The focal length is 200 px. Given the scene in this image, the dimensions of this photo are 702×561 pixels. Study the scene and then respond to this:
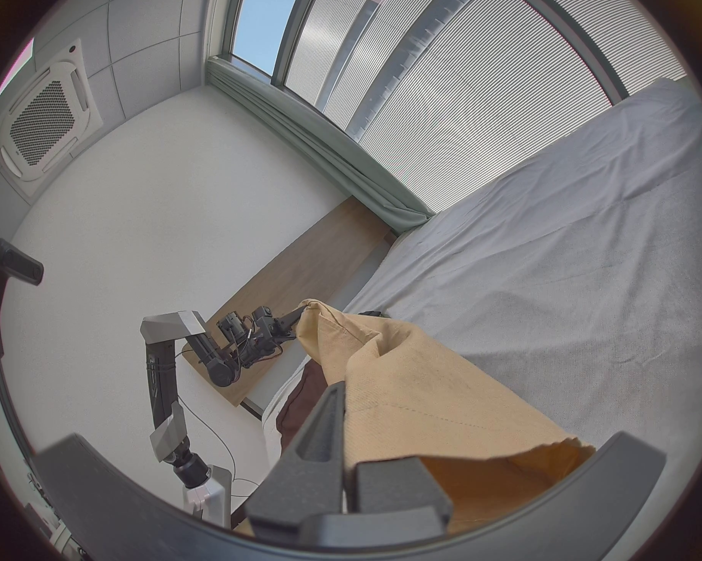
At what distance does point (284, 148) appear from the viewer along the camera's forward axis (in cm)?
129.8

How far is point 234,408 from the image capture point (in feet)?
2.65

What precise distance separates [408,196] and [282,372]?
126.4 centimetres

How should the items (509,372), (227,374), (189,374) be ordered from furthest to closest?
(189,374), (227,374), (509,372)

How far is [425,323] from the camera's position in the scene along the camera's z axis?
45.3cm

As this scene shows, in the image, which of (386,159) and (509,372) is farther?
(386,159)

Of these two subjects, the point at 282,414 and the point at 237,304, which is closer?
the point at 282,414

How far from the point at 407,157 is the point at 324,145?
0.56 meters

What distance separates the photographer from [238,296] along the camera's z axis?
3.088ft

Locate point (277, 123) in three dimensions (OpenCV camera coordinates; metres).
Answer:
(-0.549, -1.185, 1.193)

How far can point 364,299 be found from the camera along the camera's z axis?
932 millimetres

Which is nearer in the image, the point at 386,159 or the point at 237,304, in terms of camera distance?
the point at 237,304

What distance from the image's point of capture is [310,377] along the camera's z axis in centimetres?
57.9

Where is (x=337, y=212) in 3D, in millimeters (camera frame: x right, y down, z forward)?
(-93, -467, 1309)

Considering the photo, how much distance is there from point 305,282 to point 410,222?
2.505 ft

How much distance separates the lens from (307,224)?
4.050 feet

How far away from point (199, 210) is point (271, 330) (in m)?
1.07

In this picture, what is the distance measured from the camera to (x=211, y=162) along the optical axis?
3.412ft

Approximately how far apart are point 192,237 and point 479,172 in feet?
5.40

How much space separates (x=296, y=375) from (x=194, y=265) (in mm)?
798

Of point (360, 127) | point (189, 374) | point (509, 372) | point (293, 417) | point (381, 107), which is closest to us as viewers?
point (509, 372)

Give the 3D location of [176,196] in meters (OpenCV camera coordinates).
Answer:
(-1.073, -0.517, 0.906)

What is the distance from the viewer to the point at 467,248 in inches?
22.02
